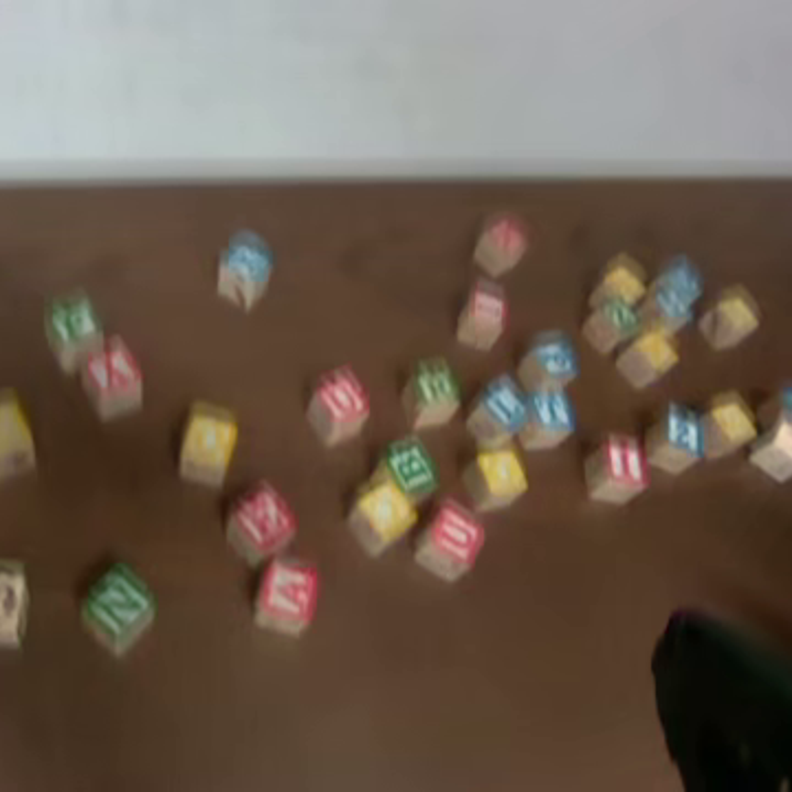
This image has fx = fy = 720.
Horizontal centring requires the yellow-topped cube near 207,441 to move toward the right.
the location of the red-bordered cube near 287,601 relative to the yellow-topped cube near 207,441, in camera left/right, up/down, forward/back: 5.1 cm right, 9.0 cm down and 4.1 cm back
